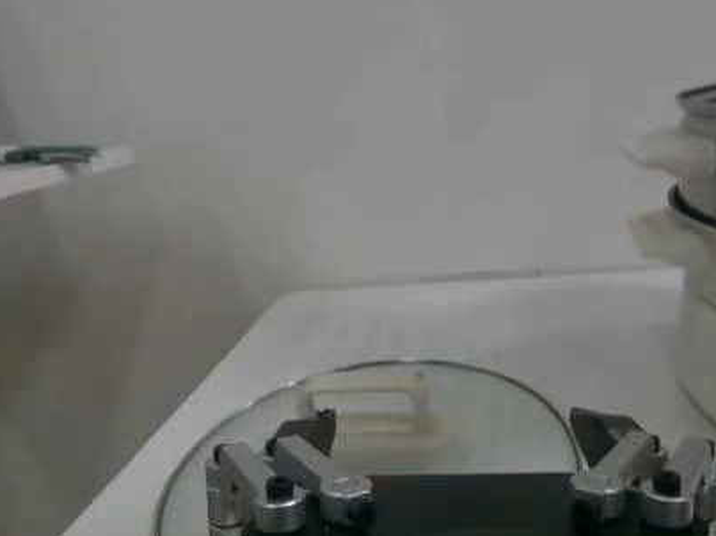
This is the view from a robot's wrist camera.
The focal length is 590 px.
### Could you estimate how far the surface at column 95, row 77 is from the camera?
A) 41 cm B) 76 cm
B)

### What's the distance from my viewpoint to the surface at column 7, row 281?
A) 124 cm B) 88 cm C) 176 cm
B)

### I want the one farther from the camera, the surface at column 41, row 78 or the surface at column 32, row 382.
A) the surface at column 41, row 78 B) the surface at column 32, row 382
B)

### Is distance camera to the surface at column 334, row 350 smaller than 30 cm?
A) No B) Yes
A)

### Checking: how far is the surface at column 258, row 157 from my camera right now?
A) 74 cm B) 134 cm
A)

